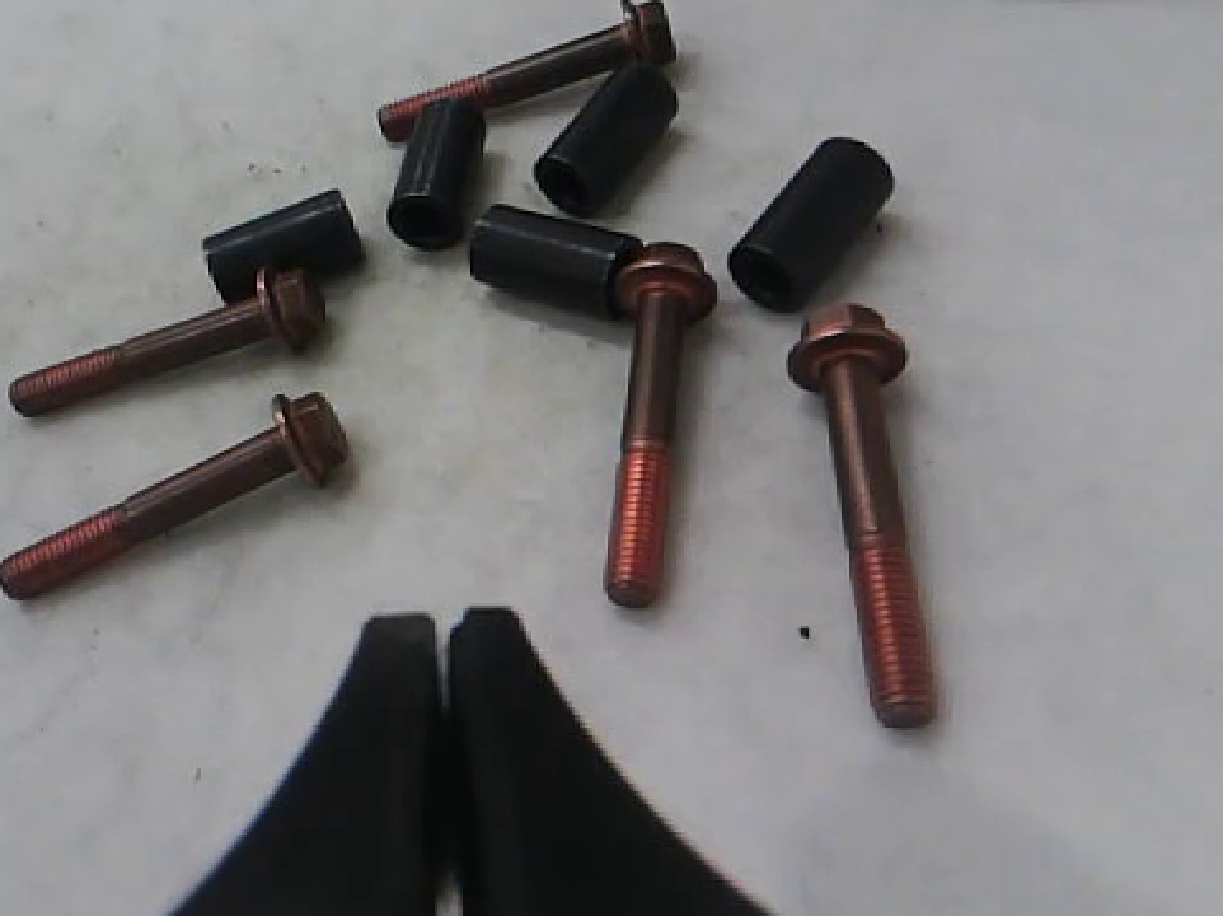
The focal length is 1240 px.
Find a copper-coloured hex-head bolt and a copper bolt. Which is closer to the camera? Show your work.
Copper-coloured hex-head bolt: at (845, 357), depth ~ 22.1 cm
Copper bolt: at (664, 288), depth ~ 24.4 cm
Depths: 22.1 < 24.4
Closer: copper-coloured hex-head bolt
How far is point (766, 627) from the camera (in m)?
0.207
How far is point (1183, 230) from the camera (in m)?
0.237
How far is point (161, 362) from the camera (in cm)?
27.4
